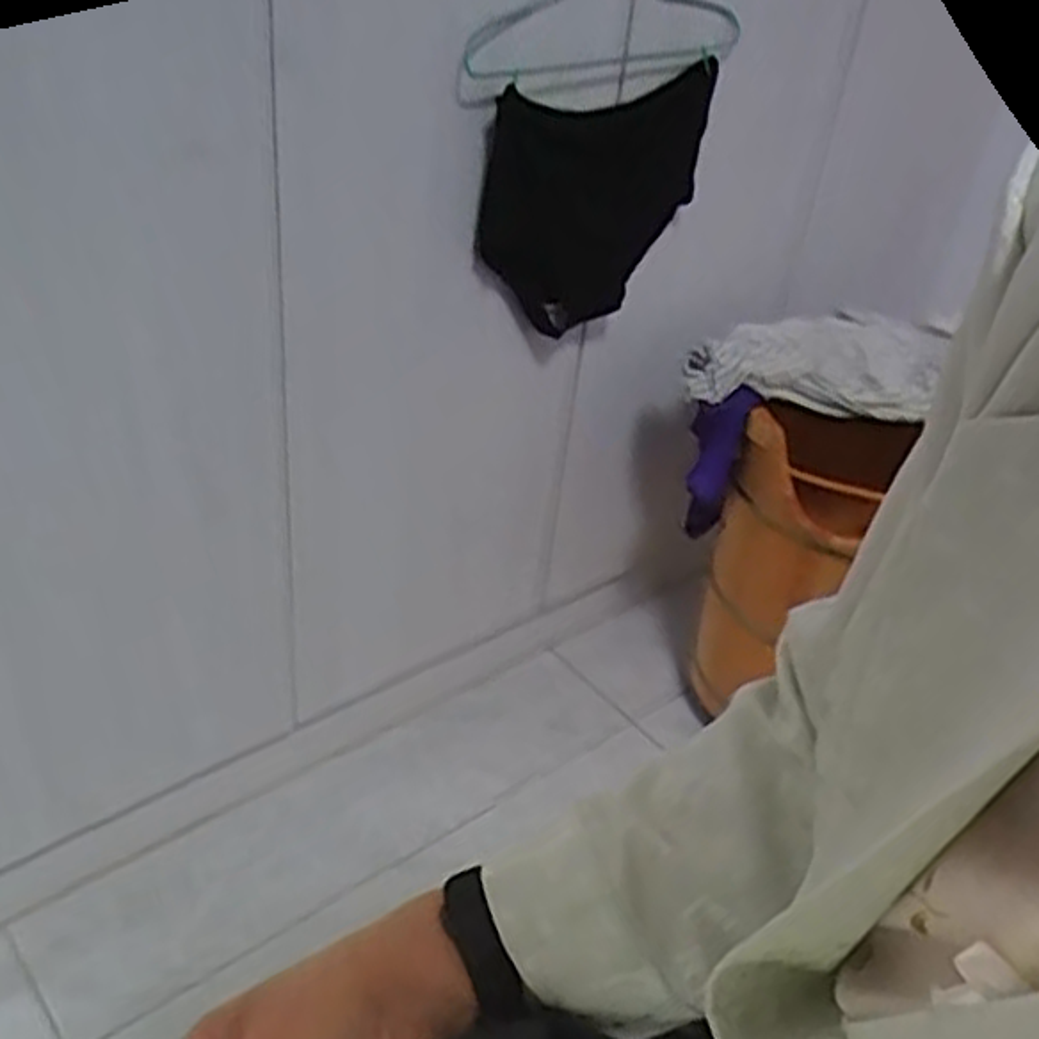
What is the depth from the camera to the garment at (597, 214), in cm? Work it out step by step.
Edges: (713, 57), (543, 335)
True size parallel to the image plane ≈ 31.2 cm
Size in pixels = √((713 - 543)² + (335 - 57)²) = 326 px
Focal length ≈ 1070 px
Distance = focal length × true size / size in pixels = 1070 × 31.2 / 326 = 102.4 cm
